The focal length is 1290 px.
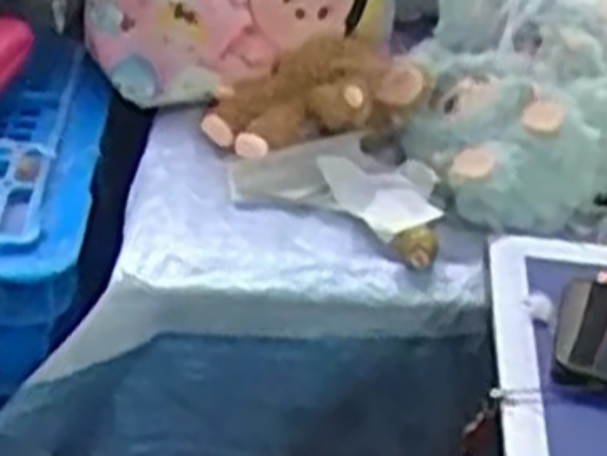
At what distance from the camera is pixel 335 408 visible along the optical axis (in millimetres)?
700

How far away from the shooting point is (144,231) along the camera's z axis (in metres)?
0.704

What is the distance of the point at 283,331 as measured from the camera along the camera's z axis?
676mm

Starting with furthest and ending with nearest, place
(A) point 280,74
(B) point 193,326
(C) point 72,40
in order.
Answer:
(C) point 72,40
(A) point 280,74
(B) point 193,326

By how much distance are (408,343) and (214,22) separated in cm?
23.5

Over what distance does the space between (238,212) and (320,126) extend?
0.074m

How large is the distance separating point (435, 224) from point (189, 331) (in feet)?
0.496

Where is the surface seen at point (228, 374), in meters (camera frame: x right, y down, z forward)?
(-0.040, 0.079, 0.696)

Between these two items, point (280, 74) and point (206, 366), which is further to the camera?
point (280, 74)

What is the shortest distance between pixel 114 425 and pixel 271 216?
0.470 feet

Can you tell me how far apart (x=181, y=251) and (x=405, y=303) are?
0.399ft

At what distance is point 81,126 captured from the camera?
79.8 centimetres

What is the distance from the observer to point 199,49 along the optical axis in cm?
78.8

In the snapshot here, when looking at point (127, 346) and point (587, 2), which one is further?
point (587, 2)

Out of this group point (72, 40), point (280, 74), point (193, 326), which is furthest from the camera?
point (72, 40)

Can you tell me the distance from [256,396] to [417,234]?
0.124m

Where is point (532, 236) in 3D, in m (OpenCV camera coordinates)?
(0.124, 0.004, 0.691)

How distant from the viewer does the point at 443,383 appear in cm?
69.0

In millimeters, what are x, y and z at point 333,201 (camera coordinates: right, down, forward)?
(17, -15, 727)

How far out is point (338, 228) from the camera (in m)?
0.715

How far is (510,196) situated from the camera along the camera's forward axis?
27.56 inches

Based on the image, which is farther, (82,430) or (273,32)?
(273,32)

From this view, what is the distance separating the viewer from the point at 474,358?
2.221 ft
